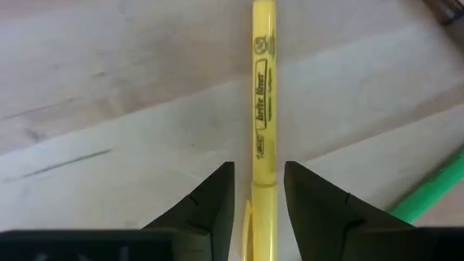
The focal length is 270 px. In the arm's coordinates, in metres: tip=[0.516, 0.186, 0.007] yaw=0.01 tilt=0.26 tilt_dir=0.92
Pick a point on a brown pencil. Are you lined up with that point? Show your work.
Brown pencil: pixel (457, 19)
Spot straight below the gripper: (265, 175)
Error right in the picture ≈ 0.090 m
Error up in the picture ≈ 0.068 m
Picture right, in the arm's axes = (cos(yaw), sin(yaw)) = (cos(0.01), sin(0.01)) = (1.000, 0.010)
Picture up, in the arm's axes = (-sin(yaw), cos(yaw)) = (-0.010, 1.000)
Move = error right * picture right + error up * picture up = 0.090 * (1.000, 0.010) + 0.068 * (-0.010, 1.000) = (0.089, 0.069) m
Target = tip + move = (0.516, 0.186) + (0.089, 0.069) = (0.605, 0.255) m
Distance to move = sqrt(0.089^2 + 0.069^2) = 0.113 m
Lined up (within 0.02 m)? 0.113 >= 0.02, so no
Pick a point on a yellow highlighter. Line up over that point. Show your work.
Yellow highlighter: pixel (261, 108)
Spot straight below the gripper: (265, 175)
Error right in the picture ≈ -0.003 m
Error up in the picture ≈ 0.028 m
Picture right, in the arm's axes = (cos(yaw), sin(yaw)) = (cos(0.01), sin(0.01)) = (1.000, 0.010)
Picture up, in the arm's axes = (-sin(yaw), cos(yaw)) = (-0.010, 1.000)
Move = error right * picture right + error up * picture up = -0.003 * (1.000, 0.010) + 0.028 * (-0.010, 1.000) = (-0.003, 0.028) m
Target = tip + move = (0.516, 0.186) + (-0.003, 0.028) = (0.513, 0.214) m
Distance to move = sqrt((-0.003)^2 + 0.028^2) = 0.028 m
Already lined up (within 0.02 m)? 0.028 >= 0.02, so no
